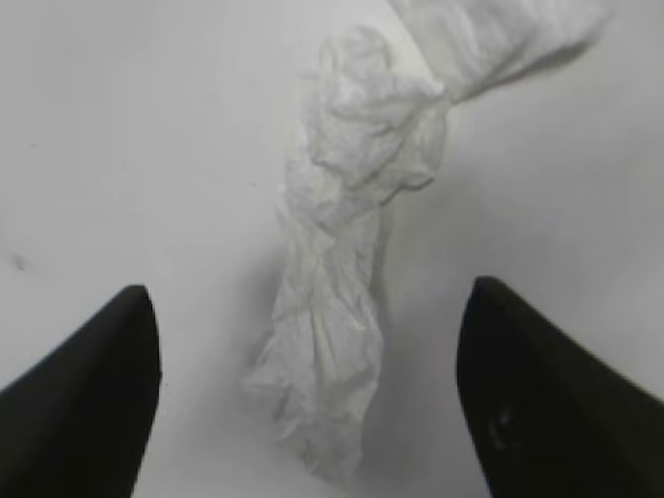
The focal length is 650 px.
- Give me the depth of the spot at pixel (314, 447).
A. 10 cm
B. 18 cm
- B
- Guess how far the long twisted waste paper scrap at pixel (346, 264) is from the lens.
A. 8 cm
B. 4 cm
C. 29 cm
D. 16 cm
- D
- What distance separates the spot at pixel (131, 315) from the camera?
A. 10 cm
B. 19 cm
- A
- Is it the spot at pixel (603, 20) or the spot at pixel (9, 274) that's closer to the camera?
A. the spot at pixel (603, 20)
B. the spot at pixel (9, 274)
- A
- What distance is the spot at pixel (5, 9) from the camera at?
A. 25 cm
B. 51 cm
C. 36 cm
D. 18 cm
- D
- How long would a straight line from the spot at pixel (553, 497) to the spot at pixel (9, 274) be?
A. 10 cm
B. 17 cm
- B
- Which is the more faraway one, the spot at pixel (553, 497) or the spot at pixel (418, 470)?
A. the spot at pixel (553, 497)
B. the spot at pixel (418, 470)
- B
